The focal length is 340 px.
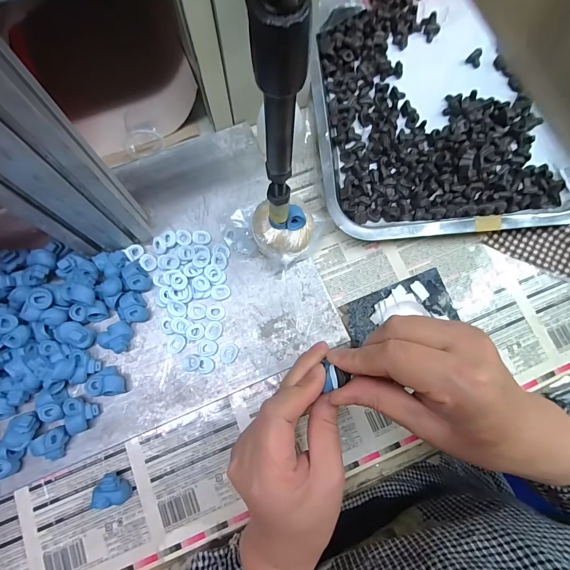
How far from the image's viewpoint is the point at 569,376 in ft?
1.01

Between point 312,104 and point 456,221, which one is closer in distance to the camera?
point 456,221

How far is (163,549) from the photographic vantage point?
10.49 inches

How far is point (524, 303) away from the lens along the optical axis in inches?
12.79

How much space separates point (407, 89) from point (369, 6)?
0.10 metres

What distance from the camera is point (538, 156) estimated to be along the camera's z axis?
351mm

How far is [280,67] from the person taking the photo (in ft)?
1.17

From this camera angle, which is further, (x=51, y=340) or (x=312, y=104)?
(x=312, y=104)

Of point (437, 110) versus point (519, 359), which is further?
point (437, 110)

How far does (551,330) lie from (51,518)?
1.557ft

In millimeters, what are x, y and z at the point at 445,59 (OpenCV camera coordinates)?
(185, -259, 396)

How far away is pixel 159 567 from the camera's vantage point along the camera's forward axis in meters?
0.26

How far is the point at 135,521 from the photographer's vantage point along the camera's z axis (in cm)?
27.2

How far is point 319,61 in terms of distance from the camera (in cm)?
37.1

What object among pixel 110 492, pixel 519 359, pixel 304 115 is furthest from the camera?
pixel 304 115

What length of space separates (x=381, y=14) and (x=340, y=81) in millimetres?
95

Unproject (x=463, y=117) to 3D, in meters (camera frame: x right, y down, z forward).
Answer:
(0.188, -0.176, 0.360)

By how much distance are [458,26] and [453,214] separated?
0.25 metres

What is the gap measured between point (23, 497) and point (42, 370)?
4.54 inches

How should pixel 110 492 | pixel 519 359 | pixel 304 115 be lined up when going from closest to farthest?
pixel 110 492 → pixel 519 359 → pixel 304 115

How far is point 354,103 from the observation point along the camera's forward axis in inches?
14.57

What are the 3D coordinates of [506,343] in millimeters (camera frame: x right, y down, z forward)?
(207, 55, 313)

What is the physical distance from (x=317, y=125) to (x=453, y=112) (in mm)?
146
